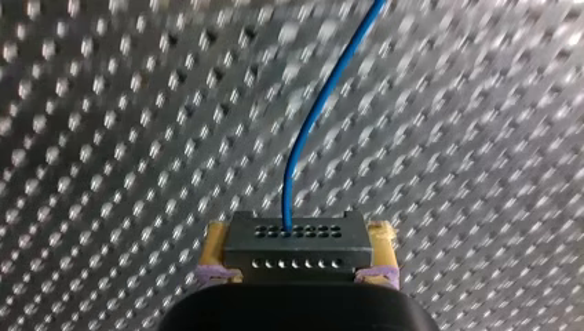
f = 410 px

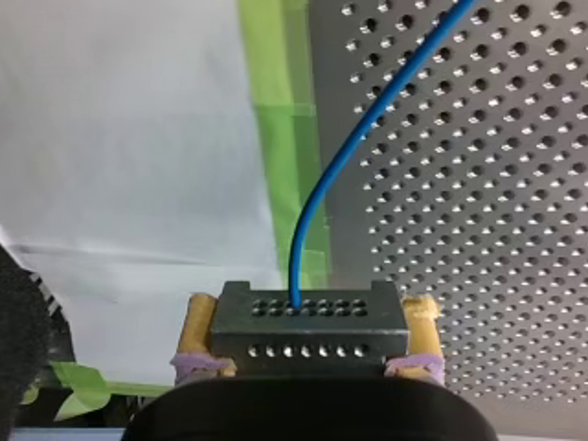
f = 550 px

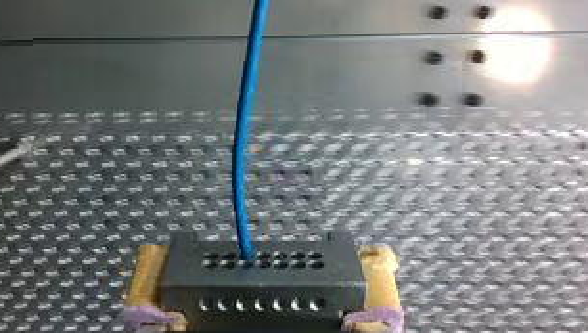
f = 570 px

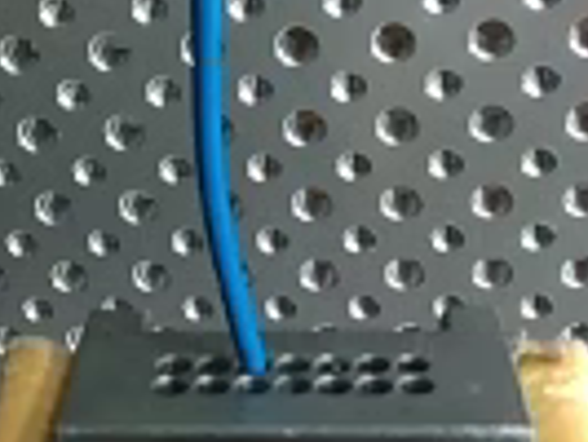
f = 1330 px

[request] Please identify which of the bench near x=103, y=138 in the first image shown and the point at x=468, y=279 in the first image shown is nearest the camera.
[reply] the bench near x=103, y=138 in the first image shown
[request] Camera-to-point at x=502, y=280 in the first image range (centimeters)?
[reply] around 29.0 centimetres
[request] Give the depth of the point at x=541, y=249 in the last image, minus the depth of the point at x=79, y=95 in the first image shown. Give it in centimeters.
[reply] 8.0 centimetres
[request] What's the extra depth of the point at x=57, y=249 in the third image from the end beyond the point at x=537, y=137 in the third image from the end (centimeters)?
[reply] around 19.0 centimetres
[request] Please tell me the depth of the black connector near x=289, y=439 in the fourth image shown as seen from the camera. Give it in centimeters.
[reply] around 11.0 centimetres
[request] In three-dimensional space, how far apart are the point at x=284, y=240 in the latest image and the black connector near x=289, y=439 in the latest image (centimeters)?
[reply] around 20.0 centimetres
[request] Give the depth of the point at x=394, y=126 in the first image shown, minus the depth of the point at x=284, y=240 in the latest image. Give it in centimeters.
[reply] -7.7 centimetres
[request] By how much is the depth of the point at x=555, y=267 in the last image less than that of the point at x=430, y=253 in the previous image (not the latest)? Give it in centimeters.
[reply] 15.3 centimetres
